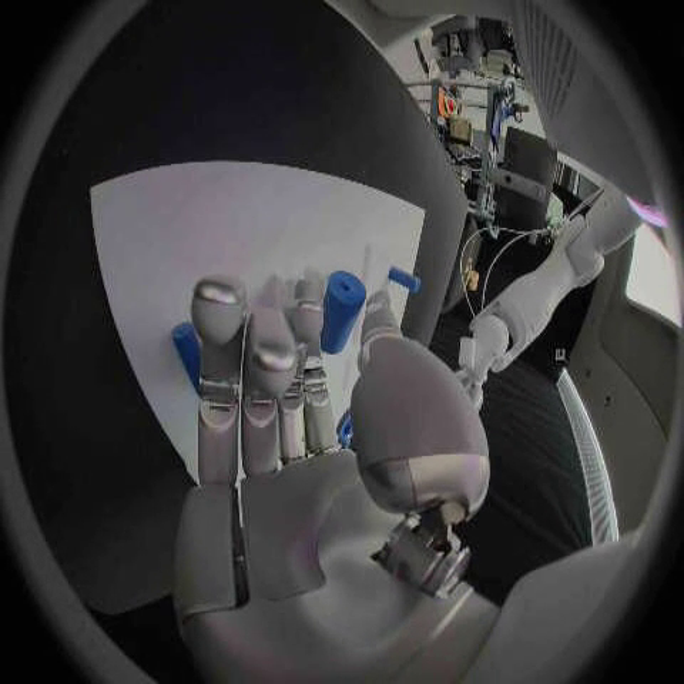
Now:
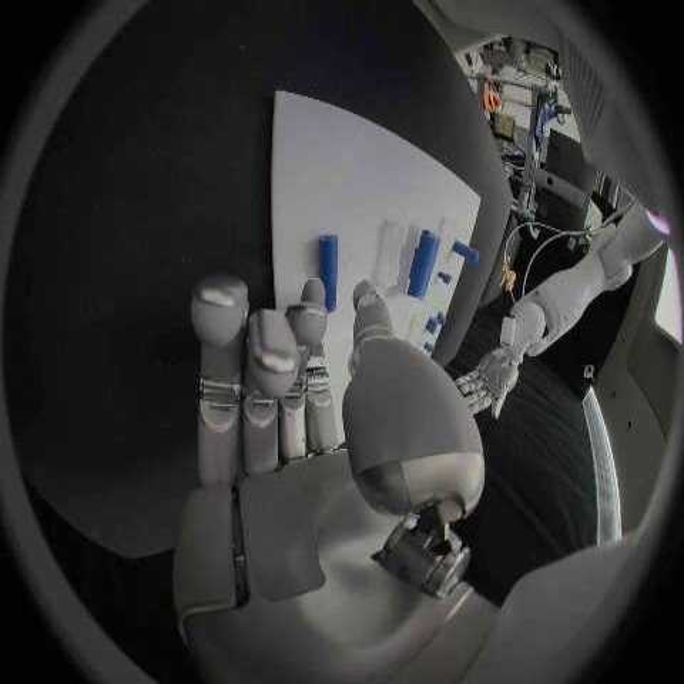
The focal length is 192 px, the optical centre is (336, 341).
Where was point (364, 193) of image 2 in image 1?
[230, 258]
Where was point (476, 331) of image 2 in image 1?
[443, 334]
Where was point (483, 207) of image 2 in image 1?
[430, 220]
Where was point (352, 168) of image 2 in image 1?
[207, 235]
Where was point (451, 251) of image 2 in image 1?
[388, 280]
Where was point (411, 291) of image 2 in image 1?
[325, 350]
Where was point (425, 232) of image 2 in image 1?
[334, 279]
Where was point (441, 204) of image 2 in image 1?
[363, 232]
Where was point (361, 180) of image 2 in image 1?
[223, 244]
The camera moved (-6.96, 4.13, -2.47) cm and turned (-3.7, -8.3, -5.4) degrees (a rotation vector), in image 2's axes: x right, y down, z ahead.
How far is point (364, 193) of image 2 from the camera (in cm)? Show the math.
Same point in image 1: (230, 258)
Lens distortion: too large to triangulate
Depth ~ 13.8 cm
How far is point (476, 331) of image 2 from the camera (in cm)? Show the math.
Same point in image 1: (443, 334)
Lens distortion: too large to triangulate
Depth ~ 196.3 cm
